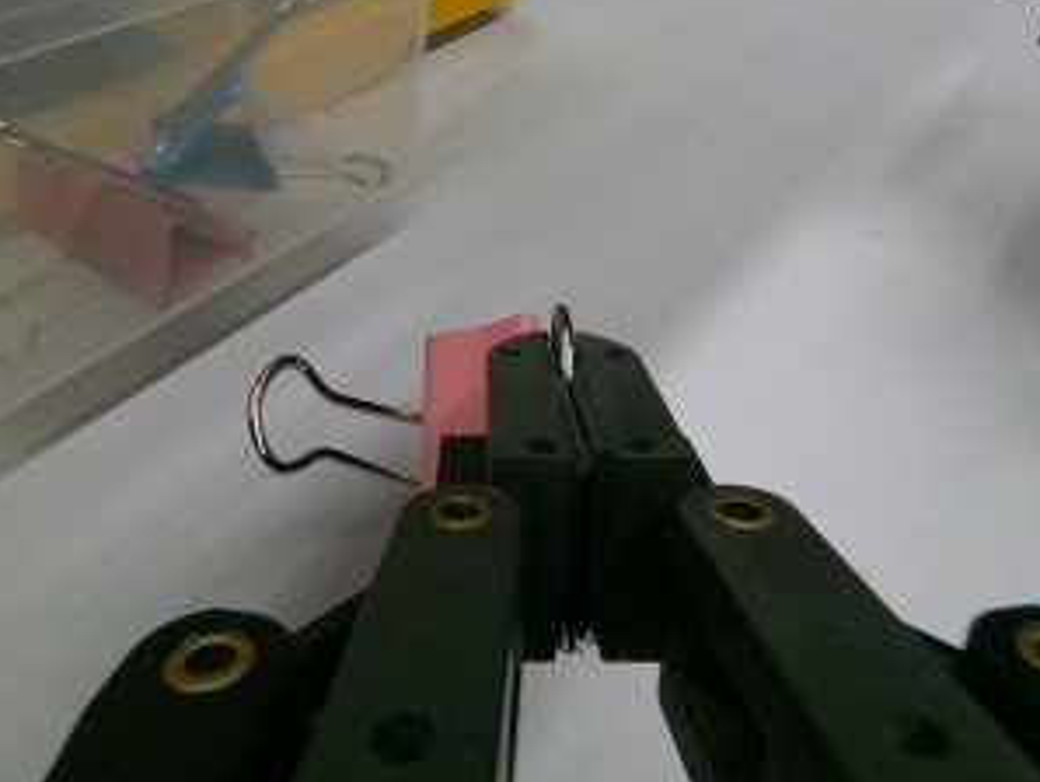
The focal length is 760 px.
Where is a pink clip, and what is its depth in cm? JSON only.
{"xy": [155, 242], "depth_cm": 14.1}
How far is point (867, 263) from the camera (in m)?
0.24
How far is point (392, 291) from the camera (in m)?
0.20
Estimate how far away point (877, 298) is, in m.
0.23
